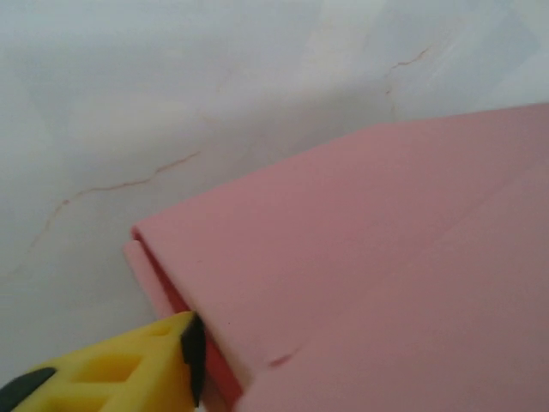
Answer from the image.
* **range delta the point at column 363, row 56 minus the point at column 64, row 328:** 127 mm
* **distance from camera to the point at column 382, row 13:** 295 mm
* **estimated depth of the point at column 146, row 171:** 173 mm
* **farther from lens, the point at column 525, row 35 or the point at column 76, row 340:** The point at column 525, row 35
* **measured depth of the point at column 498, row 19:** 351 mm
